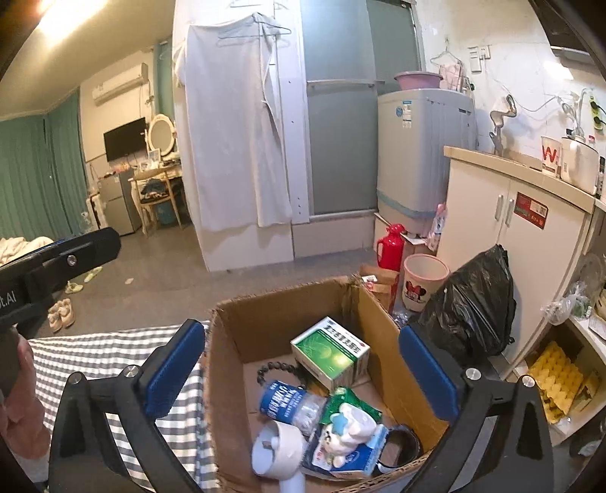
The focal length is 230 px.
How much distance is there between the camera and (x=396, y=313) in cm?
107.8

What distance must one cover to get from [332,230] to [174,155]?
7.046ft

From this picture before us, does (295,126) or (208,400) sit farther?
(295,126)

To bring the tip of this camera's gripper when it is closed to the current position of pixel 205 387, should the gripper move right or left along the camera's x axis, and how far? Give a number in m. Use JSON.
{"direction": "left", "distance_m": 0.103}

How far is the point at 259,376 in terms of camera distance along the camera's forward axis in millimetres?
359

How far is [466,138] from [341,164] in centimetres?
79.2

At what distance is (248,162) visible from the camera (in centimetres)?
122.4

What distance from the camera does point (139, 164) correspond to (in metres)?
2.21

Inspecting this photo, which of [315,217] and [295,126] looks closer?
[295,126]

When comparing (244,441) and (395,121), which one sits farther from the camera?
(395,121)

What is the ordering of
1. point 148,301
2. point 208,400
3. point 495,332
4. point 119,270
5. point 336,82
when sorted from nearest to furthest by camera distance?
point 208,400 < point 495,332 < point 336,82 < point 148,301 < point 119,270

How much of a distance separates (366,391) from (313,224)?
1.29m

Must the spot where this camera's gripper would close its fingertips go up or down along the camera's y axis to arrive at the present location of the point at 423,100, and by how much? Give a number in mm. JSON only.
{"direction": "up", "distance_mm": 749}

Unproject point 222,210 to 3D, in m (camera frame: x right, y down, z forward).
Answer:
(-0.475, -0.262, 1.309)

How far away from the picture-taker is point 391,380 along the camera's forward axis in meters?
0.28

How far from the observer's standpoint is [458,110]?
2.707 ft

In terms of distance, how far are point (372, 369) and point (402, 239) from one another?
973 mm

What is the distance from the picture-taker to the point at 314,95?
1.17m

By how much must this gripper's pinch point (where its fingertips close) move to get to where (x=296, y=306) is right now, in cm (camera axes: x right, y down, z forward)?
(-1.2, 4.3, 22.5)

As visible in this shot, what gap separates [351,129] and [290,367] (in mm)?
1377

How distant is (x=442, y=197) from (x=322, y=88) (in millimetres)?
937

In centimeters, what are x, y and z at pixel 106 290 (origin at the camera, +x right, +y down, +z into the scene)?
(-160.0, 29.2, 138.6)

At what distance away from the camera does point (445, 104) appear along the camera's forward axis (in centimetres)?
81.1

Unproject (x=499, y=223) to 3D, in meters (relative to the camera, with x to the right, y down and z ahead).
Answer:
(0.740, -0.119, 0.645)

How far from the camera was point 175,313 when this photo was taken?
1182 millimetres

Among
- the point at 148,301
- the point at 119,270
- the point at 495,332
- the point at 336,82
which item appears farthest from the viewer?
the point at 119,270

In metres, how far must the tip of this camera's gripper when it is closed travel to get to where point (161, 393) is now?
0.09
